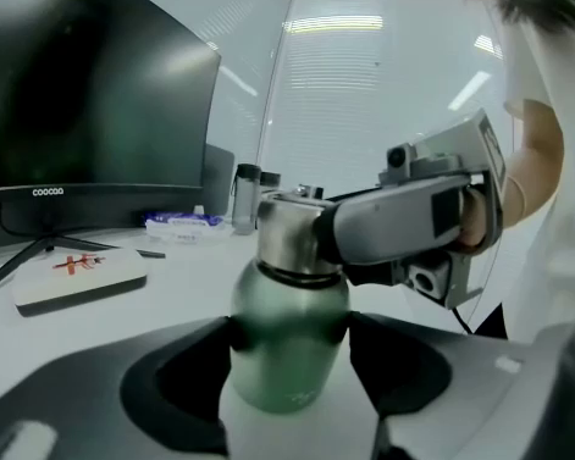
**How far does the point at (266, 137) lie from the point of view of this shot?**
about 32.8 in

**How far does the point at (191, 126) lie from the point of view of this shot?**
about 13.2 in

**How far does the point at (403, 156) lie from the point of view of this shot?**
about 5.2 in

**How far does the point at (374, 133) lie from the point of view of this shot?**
about 26.4 in

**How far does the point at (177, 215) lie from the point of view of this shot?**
about 16.4 in

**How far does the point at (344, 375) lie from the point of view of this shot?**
about 5.3 in

